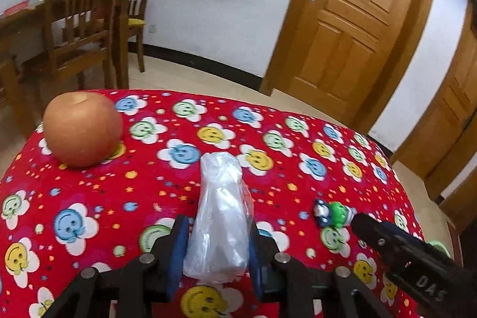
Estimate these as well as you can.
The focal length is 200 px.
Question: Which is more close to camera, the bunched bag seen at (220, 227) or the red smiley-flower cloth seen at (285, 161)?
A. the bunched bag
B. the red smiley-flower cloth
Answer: A

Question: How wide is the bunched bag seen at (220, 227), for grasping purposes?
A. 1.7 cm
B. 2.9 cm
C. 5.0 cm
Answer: B

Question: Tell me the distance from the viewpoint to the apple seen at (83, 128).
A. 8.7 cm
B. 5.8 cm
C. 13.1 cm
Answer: C

